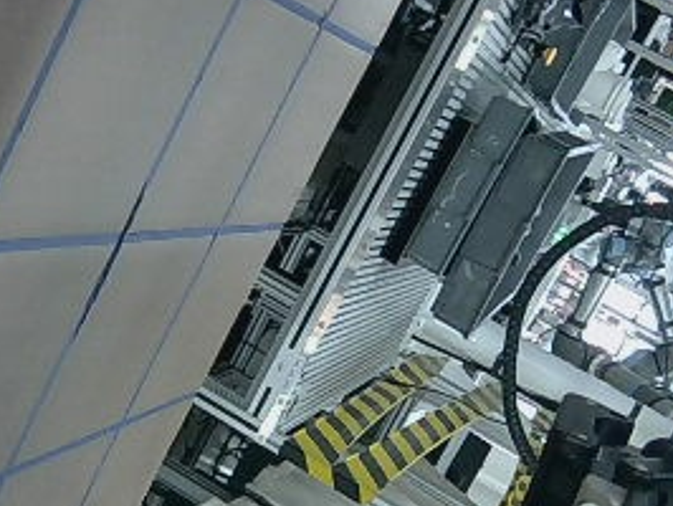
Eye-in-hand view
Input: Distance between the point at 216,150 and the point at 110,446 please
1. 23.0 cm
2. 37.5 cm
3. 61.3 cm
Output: 2
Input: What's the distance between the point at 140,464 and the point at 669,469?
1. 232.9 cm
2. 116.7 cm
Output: 2
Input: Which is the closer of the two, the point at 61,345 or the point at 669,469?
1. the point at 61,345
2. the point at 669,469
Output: 2
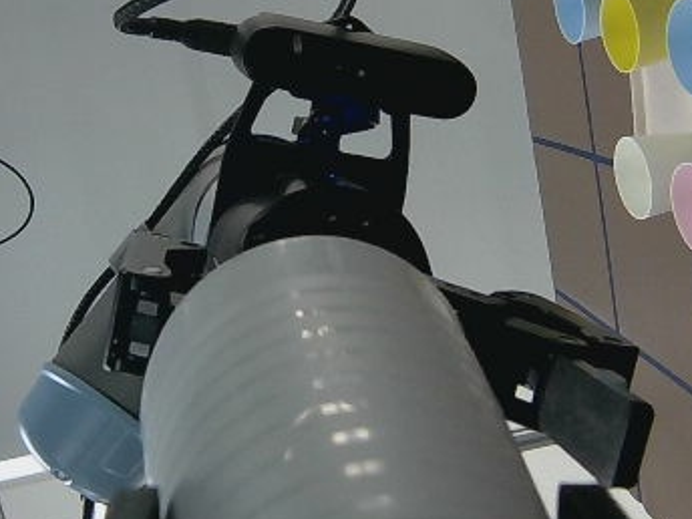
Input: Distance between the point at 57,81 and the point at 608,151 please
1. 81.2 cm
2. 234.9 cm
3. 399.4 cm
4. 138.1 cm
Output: 4
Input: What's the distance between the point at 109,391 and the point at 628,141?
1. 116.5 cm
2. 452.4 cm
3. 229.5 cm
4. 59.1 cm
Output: 4
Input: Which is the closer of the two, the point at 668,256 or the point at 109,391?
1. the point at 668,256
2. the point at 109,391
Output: 2
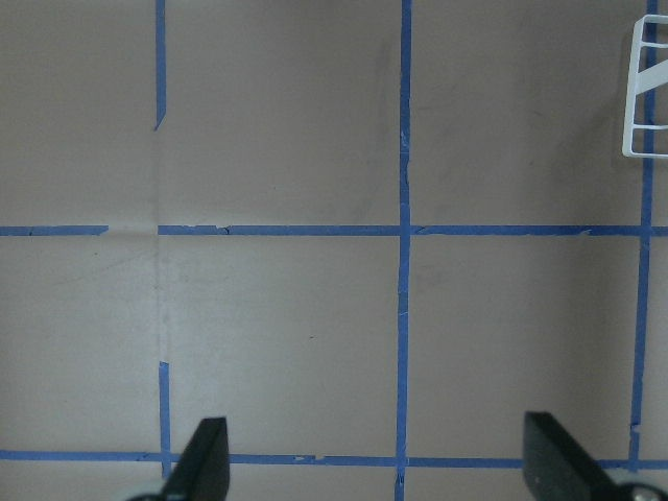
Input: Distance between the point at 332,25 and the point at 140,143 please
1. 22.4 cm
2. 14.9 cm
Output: 1
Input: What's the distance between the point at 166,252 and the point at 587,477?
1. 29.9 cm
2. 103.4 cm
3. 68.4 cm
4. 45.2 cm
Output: 4
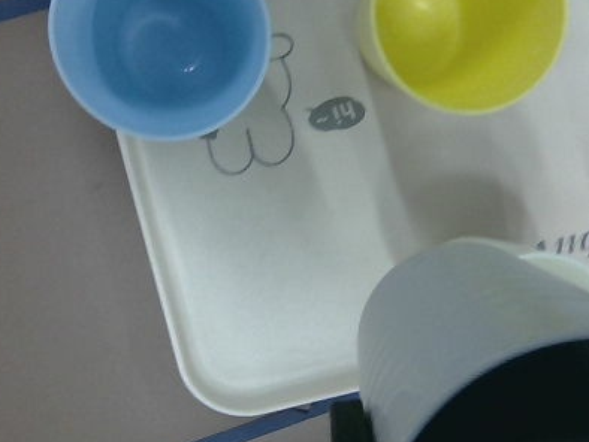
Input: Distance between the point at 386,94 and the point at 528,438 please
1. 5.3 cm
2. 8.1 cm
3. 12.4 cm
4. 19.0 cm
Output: 4
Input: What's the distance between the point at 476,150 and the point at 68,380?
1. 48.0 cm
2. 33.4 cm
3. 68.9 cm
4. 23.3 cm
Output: 4
